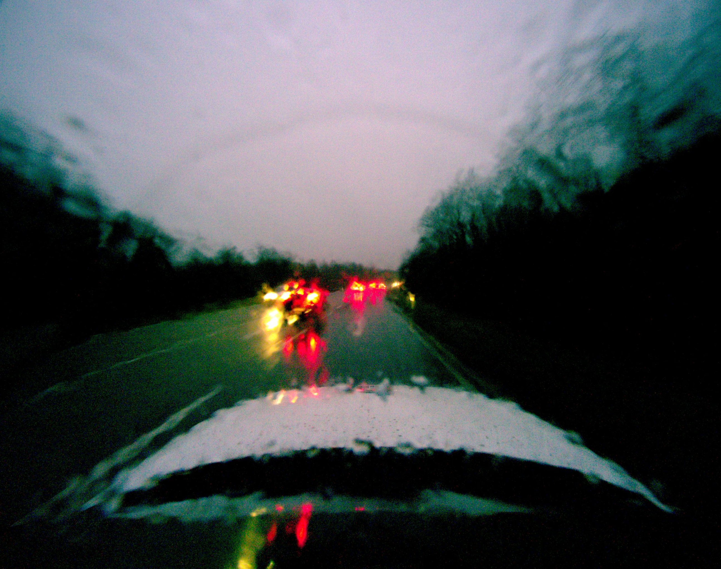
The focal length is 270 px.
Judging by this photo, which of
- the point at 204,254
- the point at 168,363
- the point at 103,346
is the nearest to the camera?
the point at 168,363

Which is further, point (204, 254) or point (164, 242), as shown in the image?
point (164, 242)

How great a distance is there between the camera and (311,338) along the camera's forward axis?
11485 millimetres

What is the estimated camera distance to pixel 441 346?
6.76 m

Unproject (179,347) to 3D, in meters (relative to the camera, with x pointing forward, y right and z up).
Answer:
(6.89, -4.75, -1.64)

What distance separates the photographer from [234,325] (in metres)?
10.6

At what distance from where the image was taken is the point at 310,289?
1197 centimetres

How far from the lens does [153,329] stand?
1017cm

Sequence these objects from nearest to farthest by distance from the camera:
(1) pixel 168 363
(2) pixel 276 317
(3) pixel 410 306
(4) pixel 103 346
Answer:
(1) pixel 168 363
(4) pixel 103 346
(2) pixel 276 317
(3) pixel 410 306

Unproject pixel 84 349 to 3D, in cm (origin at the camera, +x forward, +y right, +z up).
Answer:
(675, -704, -164)

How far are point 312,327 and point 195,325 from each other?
469 centimetres

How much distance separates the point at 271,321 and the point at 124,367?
5874mm

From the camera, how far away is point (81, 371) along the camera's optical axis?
4.84 meters

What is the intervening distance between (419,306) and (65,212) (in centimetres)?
2513

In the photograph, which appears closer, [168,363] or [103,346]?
[168,363]

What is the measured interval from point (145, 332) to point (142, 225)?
30124mm

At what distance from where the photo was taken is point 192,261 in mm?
29649

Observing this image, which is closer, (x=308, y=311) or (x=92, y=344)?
(x=92, y=344)

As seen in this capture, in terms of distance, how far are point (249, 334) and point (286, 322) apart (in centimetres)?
268

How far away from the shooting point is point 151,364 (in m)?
5.31

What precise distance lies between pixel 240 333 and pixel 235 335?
0.53 feet

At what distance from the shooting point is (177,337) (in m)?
8.37

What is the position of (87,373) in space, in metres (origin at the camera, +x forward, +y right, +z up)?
(4.94, -5.09, -1.64)
